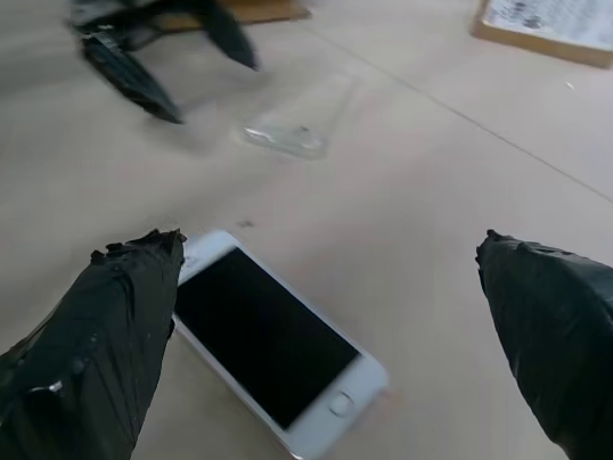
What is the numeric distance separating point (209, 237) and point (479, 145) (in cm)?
20.9

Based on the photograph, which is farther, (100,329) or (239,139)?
(239,139)

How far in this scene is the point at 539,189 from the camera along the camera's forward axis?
0.983 ft

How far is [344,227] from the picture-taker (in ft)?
0.874

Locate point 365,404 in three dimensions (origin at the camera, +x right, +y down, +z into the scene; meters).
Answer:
(0.025, 0.075, 0.196)

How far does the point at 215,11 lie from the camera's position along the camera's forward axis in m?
0.317

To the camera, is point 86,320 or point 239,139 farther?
point 239,139

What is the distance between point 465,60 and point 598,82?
0.120 m

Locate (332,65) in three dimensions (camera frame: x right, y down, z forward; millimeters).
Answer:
(23, -146, 393)

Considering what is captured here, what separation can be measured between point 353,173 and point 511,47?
0.272 meters

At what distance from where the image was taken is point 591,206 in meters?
0.292

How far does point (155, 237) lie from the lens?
0.322 feet

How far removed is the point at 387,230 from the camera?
0.266 meters

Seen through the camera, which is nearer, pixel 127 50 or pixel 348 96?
pixel 127 50

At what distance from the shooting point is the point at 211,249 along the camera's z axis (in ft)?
0.799

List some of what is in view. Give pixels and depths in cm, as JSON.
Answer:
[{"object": "phone", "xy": [277, 342], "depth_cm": 21.0}]

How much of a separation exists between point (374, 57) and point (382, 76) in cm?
3.4

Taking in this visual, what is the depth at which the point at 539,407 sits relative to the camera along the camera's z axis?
0.263ft
